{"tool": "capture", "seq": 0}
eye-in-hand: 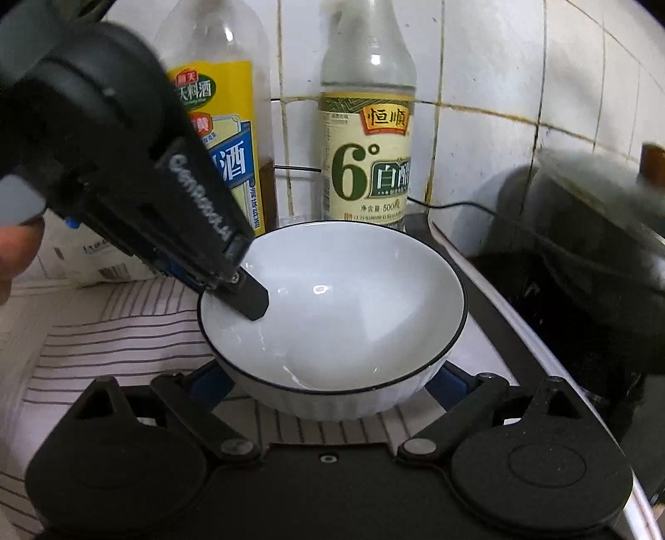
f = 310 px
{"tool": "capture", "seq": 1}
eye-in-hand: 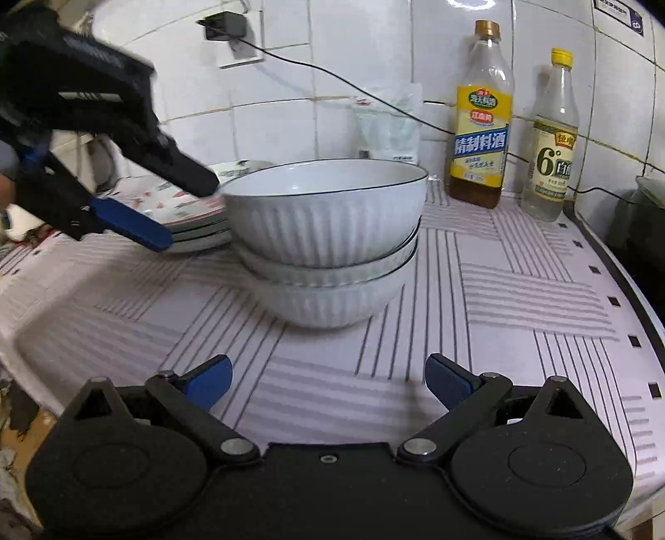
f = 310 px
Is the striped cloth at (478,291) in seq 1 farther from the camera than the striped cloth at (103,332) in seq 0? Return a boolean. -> True
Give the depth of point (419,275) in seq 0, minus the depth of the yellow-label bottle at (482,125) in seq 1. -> -6.6 in
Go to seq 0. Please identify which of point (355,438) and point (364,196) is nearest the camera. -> Point (355,438)
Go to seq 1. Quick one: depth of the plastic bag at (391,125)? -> 14.7 in
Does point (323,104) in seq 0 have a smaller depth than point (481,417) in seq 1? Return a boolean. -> False
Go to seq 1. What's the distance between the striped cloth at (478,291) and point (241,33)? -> 19.0 in
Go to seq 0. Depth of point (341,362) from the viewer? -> 5.6 in
